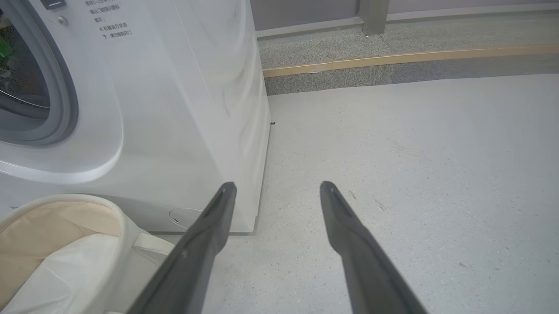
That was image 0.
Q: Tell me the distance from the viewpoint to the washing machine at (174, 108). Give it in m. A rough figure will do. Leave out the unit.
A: 0.25
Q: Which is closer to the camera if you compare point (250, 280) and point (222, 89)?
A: point (222, 89)
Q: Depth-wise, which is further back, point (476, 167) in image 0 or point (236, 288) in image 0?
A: point (476, 167) in image 0
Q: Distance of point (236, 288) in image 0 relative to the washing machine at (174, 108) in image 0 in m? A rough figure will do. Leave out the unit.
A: 0.37
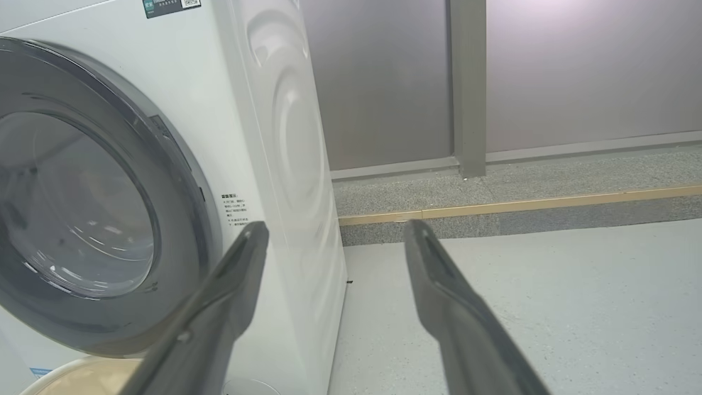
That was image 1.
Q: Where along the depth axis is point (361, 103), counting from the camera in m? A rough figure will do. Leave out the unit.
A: 1.32
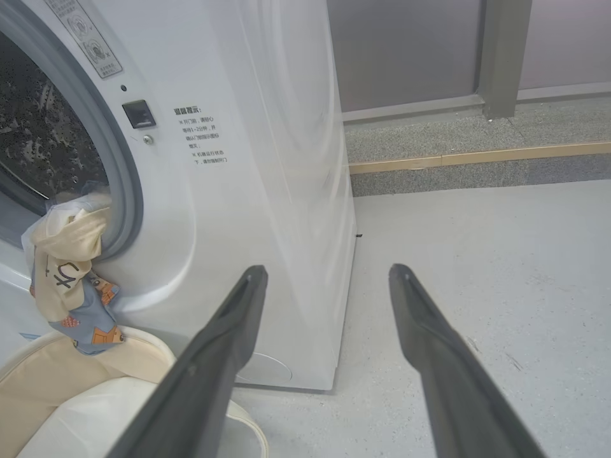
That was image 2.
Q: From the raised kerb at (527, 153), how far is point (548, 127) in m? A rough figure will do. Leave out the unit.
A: 0.15
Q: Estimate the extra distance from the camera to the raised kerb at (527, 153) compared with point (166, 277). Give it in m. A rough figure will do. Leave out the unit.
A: 0.40
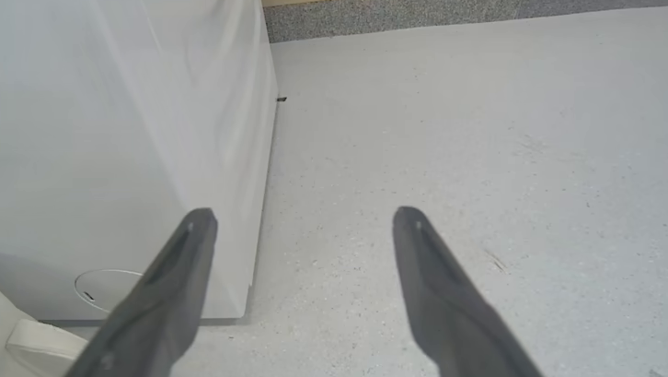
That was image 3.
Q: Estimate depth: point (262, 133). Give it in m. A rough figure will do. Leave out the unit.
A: 0.64
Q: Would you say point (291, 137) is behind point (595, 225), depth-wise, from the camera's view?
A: yes
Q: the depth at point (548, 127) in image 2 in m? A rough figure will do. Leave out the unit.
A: 0.86
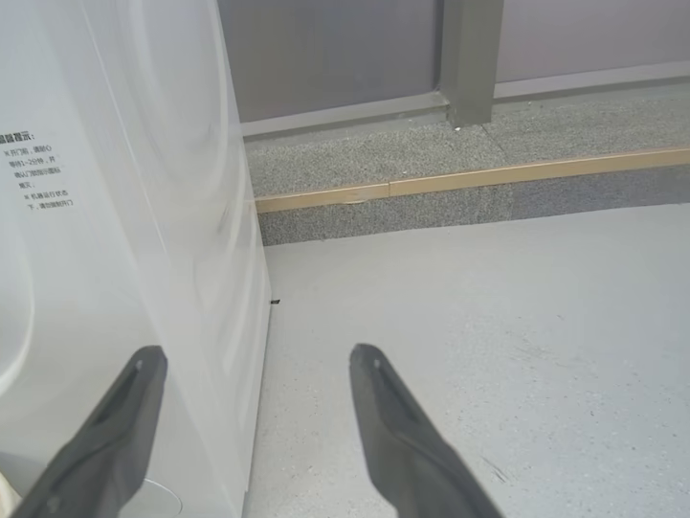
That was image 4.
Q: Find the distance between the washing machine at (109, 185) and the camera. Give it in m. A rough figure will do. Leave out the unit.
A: 0.27
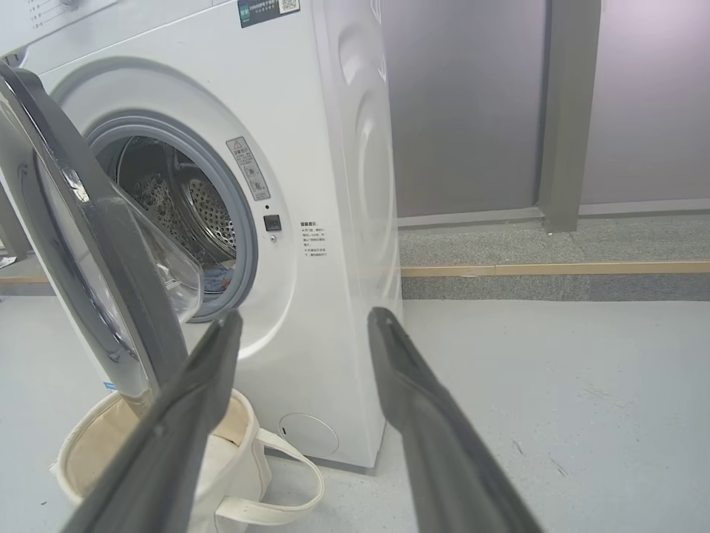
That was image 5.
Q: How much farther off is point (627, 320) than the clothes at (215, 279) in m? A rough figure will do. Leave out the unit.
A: 0.34
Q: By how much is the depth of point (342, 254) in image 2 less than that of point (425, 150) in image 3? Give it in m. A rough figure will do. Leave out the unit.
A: 0.10
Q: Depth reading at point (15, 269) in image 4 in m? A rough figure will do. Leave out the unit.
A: 0.30
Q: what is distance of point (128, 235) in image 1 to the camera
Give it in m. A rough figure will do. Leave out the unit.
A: 0.53
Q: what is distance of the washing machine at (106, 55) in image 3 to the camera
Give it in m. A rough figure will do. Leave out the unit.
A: 0.25
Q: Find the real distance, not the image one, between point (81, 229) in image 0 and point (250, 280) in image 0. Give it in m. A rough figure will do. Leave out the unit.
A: 0.37
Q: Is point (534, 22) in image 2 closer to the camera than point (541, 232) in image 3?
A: no
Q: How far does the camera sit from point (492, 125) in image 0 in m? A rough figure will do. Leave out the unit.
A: 0.65
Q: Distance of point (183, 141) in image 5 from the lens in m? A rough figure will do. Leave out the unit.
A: 0.46
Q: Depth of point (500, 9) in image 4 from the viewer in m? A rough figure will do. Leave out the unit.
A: 1.04
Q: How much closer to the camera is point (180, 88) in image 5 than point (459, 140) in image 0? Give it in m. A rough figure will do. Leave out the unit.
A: 0.20
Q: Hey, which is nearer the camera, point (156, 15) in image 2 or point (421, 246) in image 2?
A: point (156, 15) in image 2
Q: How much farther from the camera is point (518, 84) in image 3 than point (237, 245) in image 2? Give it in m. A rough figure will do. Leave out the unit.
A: 0.47
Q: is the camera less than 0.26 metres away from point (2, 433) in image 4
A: no
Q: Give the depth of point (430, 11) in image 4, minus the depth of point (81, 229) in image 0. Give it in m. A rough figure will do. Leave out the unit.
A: 0.67
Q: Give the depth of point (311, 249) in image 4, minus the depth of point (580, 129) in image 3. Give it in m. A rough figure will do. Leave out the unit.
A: 0.29
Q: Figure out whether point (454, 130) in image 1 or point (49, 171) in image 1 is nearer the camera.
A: point (49, 171) in image 1
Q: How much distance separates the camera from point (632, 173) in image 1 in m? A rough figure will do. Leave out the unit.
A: 1.17
